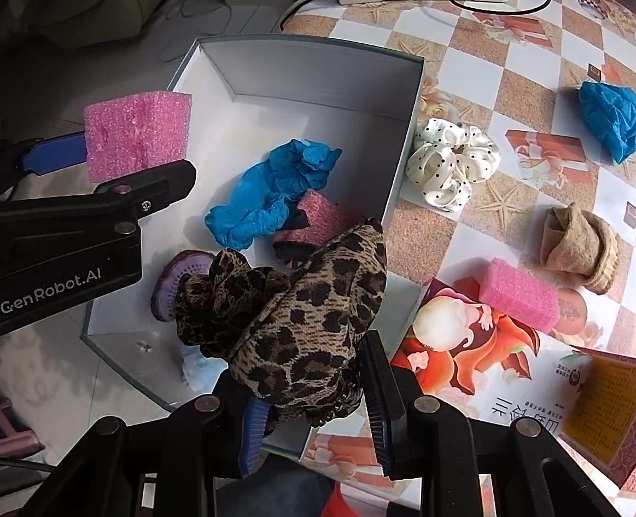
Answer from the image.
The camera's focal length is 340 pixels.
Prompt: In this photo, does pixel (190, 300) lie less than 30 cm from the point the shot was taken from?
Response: yes

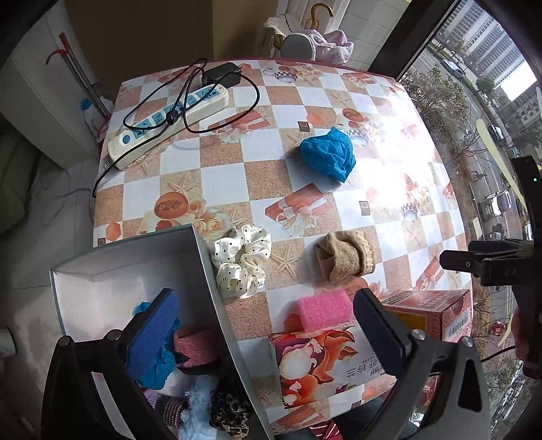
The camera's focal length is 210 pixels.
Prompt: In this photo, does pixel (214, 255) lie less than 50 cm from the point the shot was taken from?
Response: yes

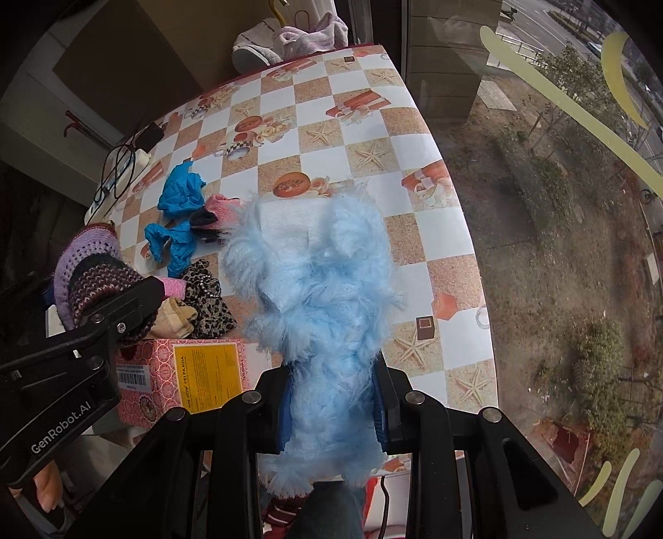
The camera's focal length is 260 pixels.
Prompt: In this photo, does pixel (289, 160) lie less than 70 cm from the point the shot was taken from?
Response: yes

